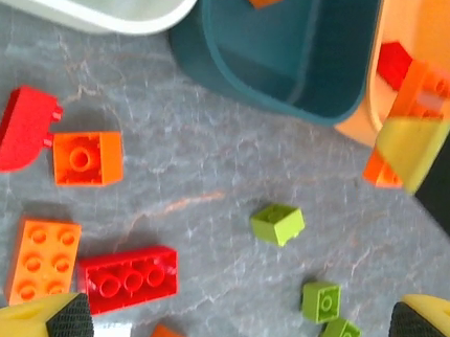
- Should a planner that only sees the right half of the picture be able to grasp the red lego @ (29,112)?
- no
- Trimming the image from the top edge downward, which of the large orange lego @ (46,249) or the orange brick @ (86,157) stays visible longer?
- the large orange lego
